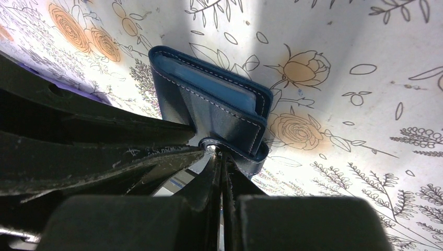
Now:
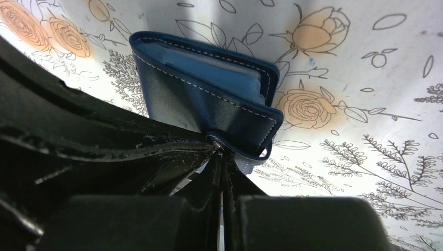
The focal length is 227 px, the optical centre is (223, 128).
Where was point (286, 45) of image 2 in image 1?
[278, 75]
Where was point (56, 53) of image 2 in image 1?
[94, 55]
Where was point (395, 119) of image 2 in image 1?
[375, 152]
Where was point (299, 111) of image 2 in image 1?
[290, 132]
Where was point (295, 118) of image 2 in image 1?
[287, 139]
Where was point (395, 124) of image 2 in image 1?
[375, 157]
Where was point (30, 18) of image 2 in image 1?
[77, 25]
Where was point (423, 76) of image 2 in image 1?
[396, 119]
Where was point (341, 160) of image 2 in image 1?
[330, 182]
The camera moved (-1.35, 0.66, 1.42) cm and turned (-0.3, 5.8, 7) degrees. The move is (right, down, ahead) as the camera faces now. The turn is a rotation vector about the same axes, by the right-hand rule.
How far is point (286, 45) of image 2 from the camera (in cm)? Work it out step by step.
Match in image 1: (278, 75)
Lens distortion: small
With the camera's turn undone = (278, 75) rotated by (0.3, -5.8, -7) degrees = (248, 70)
Parallax in x = 248 - 286 = -38 px
Pixels from centre = 248 - 223 = 25 px
Depth = (focal length × move right - pixels from centre × move ahead) / parallax = (227 × (-1.35) - 25 × 1.42) / (-38) = (-306.45 - 35.5) / (-38) = -341.95 / (-38) = 9.0 cm
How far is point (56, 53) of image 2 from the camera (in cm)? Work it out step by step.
Match in image 1: (94, 55)
Lens distortion: small
With the camera's turn undone = (94, 55) rotated by (0.3, -5.8, -7) degrees = (53, 68)
Parallax in y = 68 - 53 = 15 px
Pixels from centre = 68 - 128 = -60 px
Depth = (focal length × move down - pixels from centre × move ahead) / parallax = (227 × 0.66 - (-60) × 1.42) / 15 = (149.82 - (-85.2)) / 15 = 235.02 / 15 = 15.7 cm
